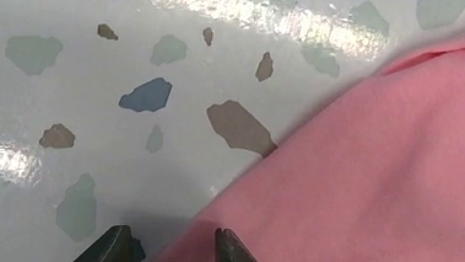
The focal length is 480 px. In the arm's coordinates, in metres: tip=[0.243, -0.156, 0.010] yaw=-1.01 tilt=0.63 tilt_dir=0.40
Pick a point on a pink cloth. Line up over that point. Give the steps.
Pink cloth: pixel (420, 210)
Spot straight below the gripper: (170, 232)
Offset right in the picture ≈ 0.083 m
Offset up in the picture ≈ 0.006 m
Picture right, in the arm's axes = (cos(yaw), sin(yaw)) = (cos(-1.01), sin(-1.01)) = (0.532, -0.847)
Picture up, in the arm's axes = (-sin(yaw), cos(yaw)) = (0.847, 0.532)
Move = offset right · picture right + offset up · picture up = 0.083 · (0.532, -0.847) + 0.006 · (0.847, 0.532) = (0.049, -0.067) m
Target = tip + move = (0.243, -0.156) + (0.049, -0.067) = (0.292, -0.223) m
Length of the move = √(0.049² + (-0.067)²) = 0.083 m
Already lined up (within 0.02 m)? 0.083 ≥ 0.02, so no
